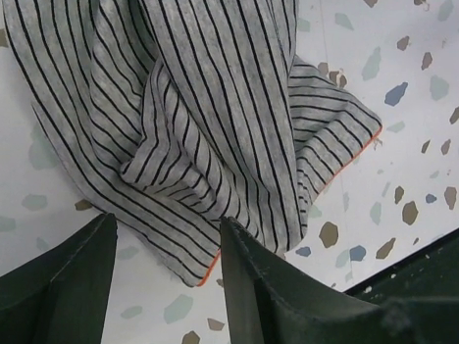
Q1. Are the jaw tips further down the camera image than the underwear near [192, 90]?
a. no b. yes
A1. b

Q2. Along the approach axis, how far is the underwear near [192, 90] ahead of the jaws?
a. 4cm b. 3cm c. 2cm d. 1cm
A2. a

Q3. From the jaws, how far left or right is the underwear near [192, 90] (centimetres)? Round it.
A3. 1cm right

